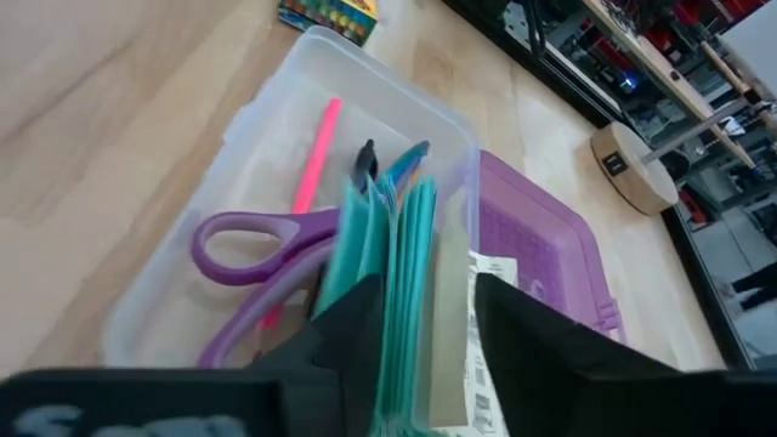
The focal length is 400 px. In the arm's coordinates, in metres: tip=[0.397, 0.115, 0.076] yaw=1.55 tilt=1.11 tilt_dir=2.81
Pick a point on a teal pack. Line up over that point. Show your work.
Teal pack: pixel (401, 273)
Going straight down, the gripper lands at: (413, 297)
Offset right in the image ~ -0.003 m
Offset up in the image ~ 0.007 m
Image right, in the arm's axes = (cos(yaw), sin(yaw)) = (cos(1.55), sin(1.55)) = (0.021, 1.000)
Image up, in the arm's axes = (-sin(yaw), cos(yaw)) = (-1.000, 0.021)
Move = offset right * image right + offset up * image up = -0.003 * (0.021, 1.000) + 0.007 * (-1.000, 0.021) = (-0.007, -0.003) m
New position = tip + move = (0.397, 0.115) + (-0.007, -0.003) = (0.390, 0.112) m
Distance to move = sqrt((-0.007)**2 + (-0.003)**2) = 0.008 m
Lined up before moving (within 0.02 m)? 0.008 < 0.02, so yes
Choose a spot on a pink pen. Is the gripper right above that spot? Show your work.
Pink pen: pixel (318, 153)
Going straight down, the gripper lands at: (413, 297)
Offset right in the image ~ -0.013 m
Offset up in the image ~ 0.117 m
Image right, in the arm's axes = (cos(yaw), sin(yaw)) = (cos(1.55), sin(1.55)) = (0.021, 1.000)
Image up, in the arm's axes = (-sin(yaw), cos(yaw)) = (-1.000, 0.021)
Move = offset right * image right + offset up * image up = -0.013 * (0.021, 1.000) + 0.117 * (-1.000, 0.021) = (-0.117, -0.011) m
New position = tip + move = (0.397, 0.115) + (-0.117, -0.011) = (0.280, 0.104) m
Distance to move = sqrt((-0.117)**2 + (-0.011)**2) = 0.118 m
Lined up (within 0.02 m)? 0.118 >= 0.02, so no
